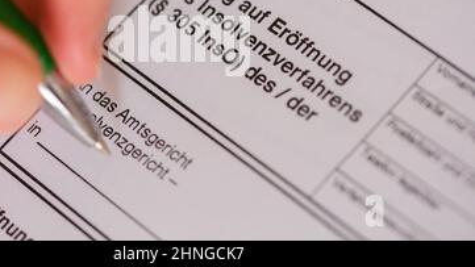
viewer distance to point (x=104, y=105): 21.7 centimeters.
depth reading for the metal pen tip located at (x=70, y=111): 19.1 centimeters.
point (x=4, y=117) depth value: 18.2 centimeters.
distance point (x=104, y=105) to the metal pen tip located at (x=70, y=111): 2.6 centimeters.
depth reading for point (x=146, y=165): 21.1 centimeters.
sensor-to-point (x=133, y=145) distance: 21.3 centimeters.
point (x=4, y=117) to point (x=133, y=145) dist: 3.6 centimeters.
